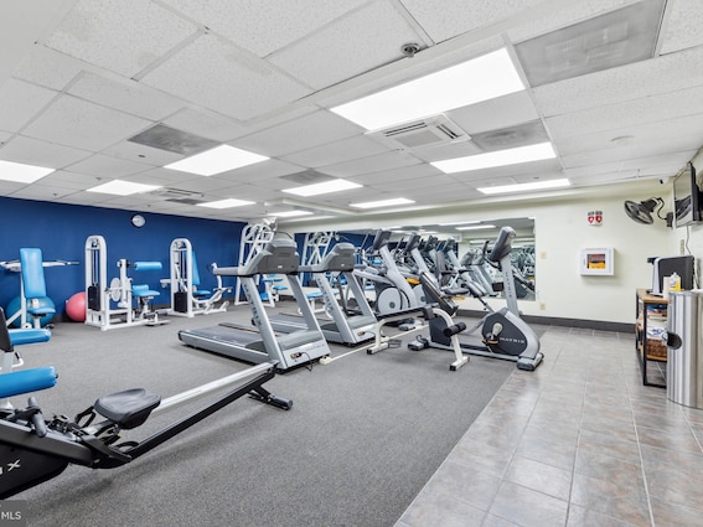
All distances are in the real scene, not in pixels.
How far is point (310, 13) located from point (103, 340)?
552 cm

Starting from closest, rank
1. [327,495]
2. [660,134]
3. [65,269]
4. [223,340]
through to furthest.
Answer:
[327,495], [660,134], [223,340], [65,269]

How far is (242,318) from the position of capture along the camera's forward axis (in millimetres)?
7215

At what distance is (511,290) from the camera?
4.39 meters

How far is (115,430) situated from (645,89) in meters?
4.02

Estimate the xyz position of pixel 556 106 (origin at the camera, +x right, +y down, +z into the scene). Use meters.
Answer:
(1.58, -1.22, 2.81)

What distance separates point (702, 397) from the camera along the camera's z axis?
291 cm

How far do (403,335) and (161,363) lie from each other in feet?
11.1

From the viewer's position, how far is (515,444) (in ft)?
7.60

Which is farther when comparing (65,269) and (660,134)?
(65,269)

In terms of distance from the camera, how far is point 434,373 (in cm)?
372

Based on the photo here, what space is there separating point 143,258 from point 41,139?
5.30 meters

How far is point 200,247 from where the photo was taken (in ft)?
30.5

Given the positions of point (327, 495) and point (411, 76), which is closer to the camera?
point (327, 495)

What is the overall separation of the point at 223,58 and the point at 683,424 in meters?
3.94

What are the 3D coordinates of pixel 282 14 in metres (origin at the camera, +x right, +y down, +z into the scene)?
(-0.33, -1.18, 1.65)

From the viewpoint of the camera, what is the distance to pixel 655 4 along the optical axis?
1.69 metres

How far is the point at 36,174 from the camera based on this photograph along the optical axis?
15.0 ft

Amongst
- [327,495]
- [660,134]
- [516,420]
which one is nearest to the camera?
[327,495]

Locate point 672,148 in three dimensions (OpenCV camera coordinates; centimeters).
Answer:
(332, -119, 380)

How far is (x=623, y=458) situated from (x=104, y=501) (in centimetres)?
288

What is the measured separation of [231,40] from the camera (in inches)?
72.5
